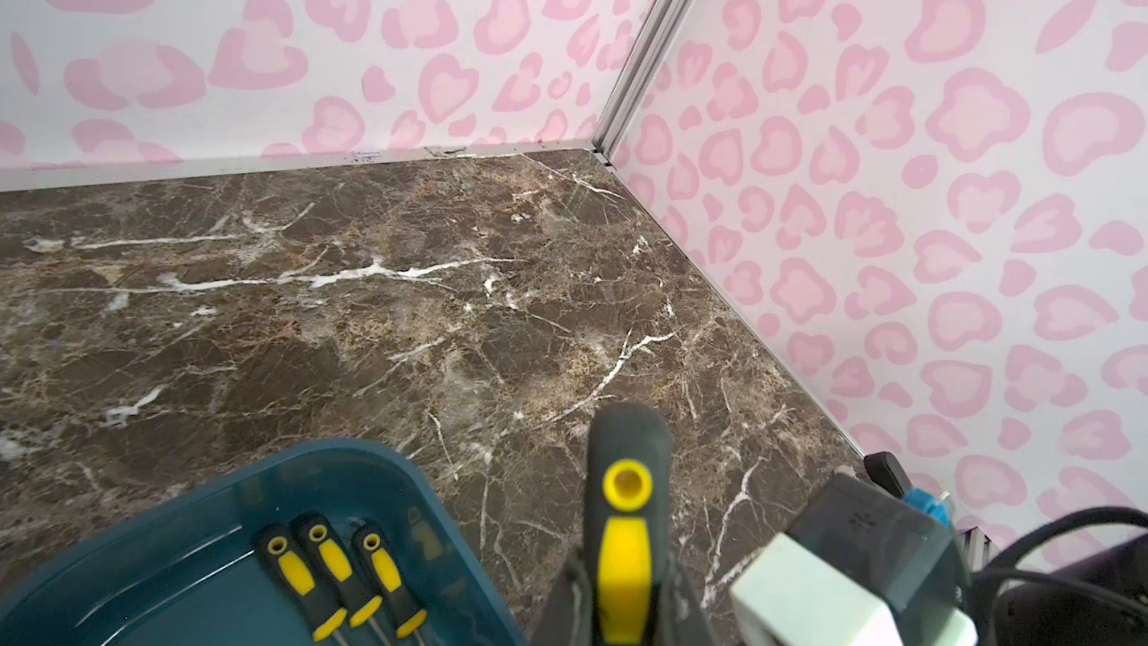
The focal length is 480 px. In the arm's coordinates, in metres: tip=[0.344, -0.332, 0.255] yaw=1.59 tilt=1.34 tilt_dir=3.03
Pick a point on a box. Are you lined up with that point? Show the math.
Box: at (339, 451)
Spot straight below the gripper: (624, 587)
Error right in the image ≈ -0.074 m
Error up in the image ≈ 0.106 m
Image right, in the arm's axes = (cos(yaw), sin(yaw)) = (cos(1.59), sin(1.59)) = (-0.019, 1.000)
Image up, in the arm's axes = (-sin(yaw), cos(yaw)) = (-1.000, -0.019)
Move = error right × image right + error up × image up = -0.074 × (-0.019, 1.000) + 0.106 × (-1.000, -0.019) = (-0.105, -0.076) m
New position = tip + move = (0.344, -0.332) + (-0.105, -0.076) = (0.239, -0.408) m
Length of the move = √((-0.105)² + (-0.076)²) = 0.130 m
Lined up (within 0.02 m)? 0.130 ≥ 0.02, so no
